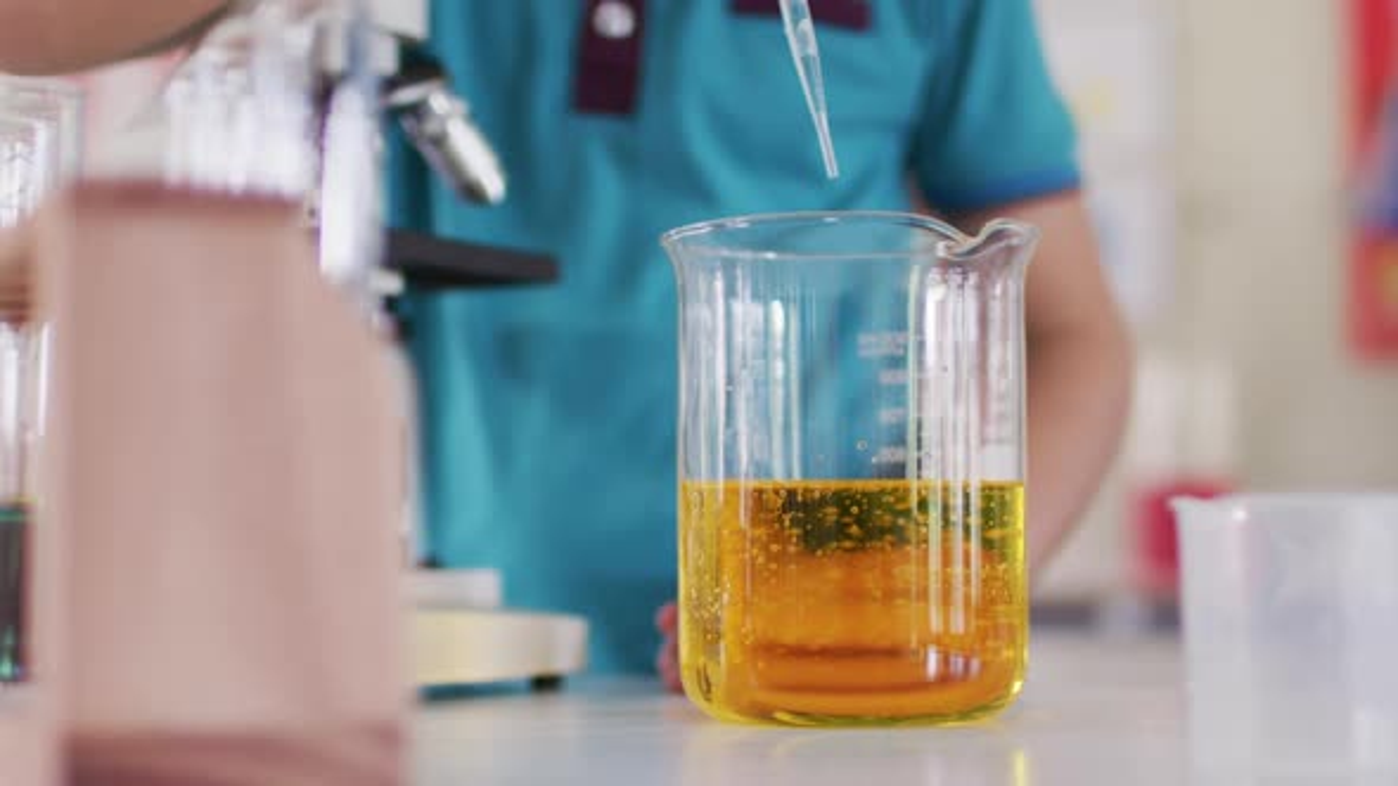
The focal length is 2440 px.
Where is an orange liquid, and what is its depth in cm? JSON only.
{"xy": [851, 600], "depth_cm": 68.6}
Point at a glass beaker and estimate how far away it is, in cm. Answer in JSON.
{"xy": [849, 469], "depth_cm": 70.3}
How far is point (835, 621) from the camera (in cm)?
68.5
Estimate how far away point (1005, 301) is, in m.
0.728
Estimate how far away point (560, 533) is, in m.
1.041
